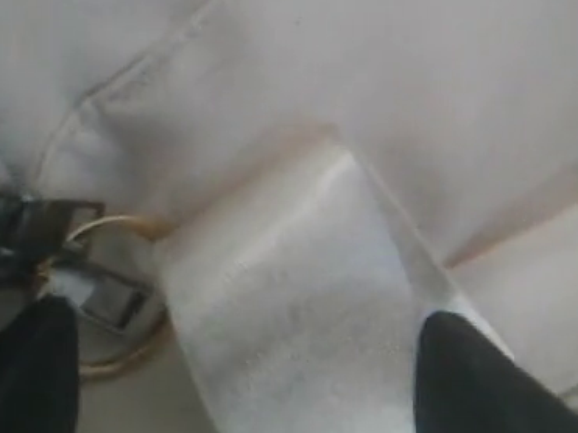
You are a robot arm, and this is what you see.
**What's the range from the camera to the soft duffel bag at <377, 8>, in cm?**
13.4 centimetres.

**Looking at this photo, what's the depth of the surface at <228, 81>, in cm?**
12.9 centimetres.

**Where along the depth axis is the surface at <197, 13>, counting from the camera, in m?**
0.126 metres.

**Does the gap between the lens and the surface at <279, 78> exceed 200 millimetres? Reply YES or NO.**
NO.

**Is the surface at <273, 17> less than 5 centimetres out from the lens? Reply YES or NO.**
NO.

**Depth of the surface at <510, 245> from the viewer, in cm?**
14.7 centimetres.

